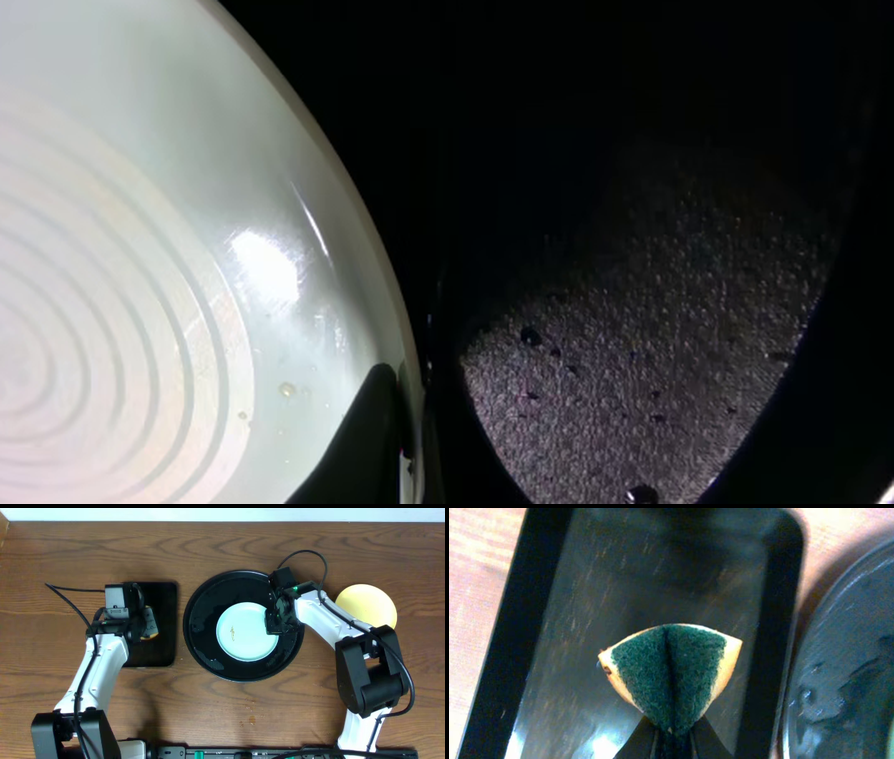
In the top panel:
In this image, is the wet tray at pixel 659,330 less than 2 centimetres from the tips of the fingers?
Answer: no
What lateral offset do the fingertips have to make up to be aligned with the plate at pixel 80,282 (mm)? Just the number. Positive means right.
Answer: -60
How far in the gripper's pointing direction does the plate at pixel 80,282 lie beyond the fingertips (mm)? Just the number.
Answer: 12
